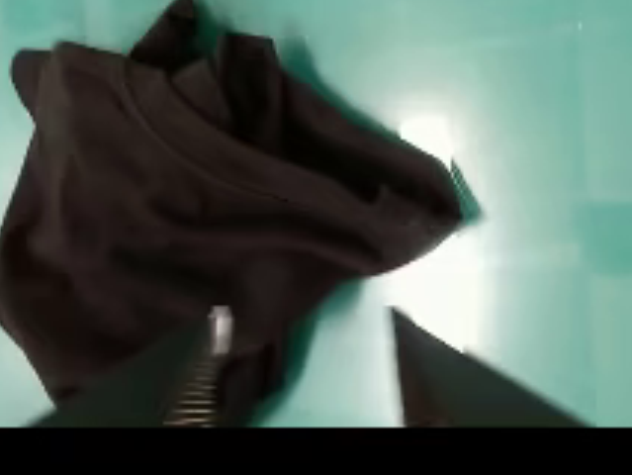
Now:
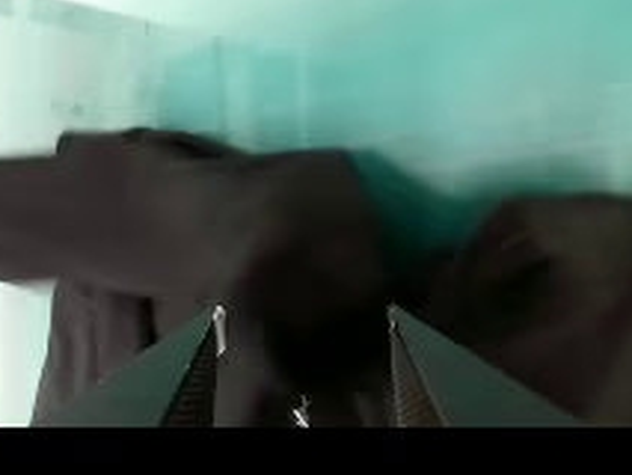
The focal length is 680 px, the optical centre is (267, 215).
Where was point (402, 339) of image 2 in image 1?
on the gripper
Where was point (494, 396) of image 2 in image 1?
on the gripper
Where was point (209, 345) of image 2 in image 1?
on the gripper
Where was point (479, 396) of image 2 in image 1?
on the gripper
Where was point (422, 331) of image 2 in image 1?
on the gripper
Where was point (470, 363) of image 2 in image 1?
on the gripper
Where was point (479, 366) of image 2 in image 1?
on the gripper
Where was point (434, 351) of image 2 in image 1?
on the gripper
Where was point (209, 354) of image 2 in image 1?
on the gripper
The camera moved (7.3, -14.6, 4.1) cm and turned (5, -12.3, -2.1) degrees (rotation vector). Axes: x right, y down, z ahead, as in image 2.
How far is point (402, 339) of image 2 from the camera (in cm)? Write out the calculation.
Match in image 1: it moves with the camera, so can't triangulate
Estimated depth ≈ 14.6 cm
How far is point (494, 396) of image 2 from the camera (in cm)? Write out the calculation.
Match in image 1: it moves with the camera, so can't triangulate
Estimated depth ≈ 11.4 cm
